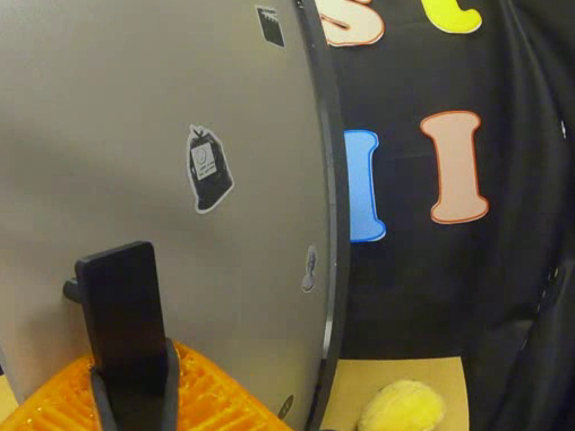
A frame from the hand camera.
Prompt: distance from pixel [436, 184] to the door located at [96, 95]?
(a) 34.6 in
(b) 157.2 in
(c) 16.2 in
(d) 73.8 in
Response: a

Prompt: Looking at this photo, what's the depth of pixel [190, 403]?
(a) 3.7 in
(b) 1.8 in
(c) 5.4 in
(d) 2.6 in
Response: a

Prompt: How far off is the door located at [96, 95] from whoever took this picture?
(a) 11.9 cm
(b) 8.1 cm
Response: a

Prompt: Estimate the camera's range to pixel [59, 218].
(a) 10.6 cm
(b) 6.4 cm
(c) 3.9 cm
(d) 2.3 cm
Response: a

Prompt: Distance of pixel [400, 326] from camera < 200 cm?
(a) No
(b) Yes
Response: b

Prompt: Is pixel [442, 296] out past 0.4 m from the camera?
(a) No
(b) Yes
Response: b

